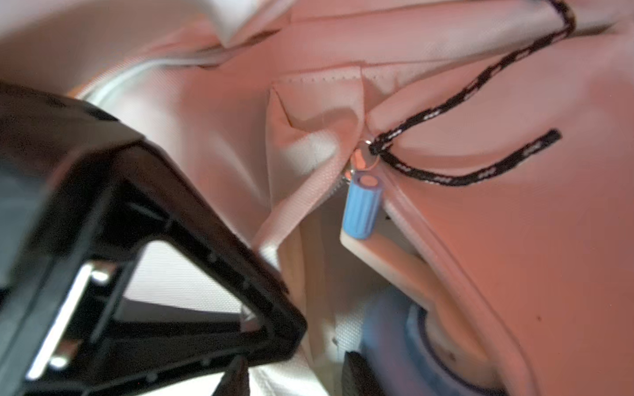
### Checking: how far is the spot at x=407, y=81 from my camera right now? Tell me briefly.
The depth is 15.3 cm.

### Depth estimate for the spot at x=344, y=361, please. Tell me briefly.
Looks like 9.4 cm.

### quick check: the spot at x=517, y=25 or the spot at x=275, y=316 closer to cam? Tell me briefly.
The spot at x=275, y=316.

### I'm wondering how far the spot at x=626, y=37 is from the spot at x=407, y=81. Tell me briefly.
The distance is about 9.6 cm.

